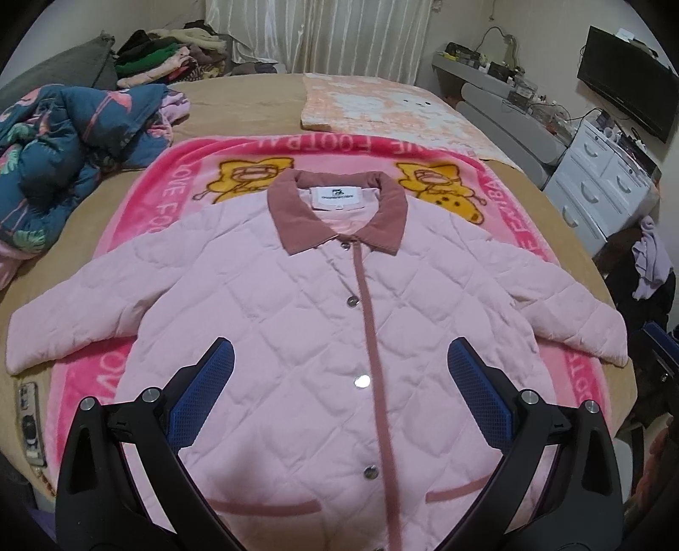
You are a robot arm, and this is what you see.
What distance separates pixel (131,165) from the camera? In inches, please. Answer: 20.0 inches.
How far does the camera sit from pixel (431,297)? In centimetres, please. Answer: 33.3 centimetres.
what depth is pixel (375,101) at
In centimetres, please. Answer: 93.4 centimetres.
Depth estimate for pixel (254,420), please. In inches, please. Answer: 8.4 inches.
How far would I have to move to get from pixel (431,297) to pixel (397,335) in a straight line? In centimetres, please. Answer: 7.7 centimetres.
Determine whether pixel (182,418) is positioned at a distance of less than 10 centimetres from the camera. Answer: Yes.
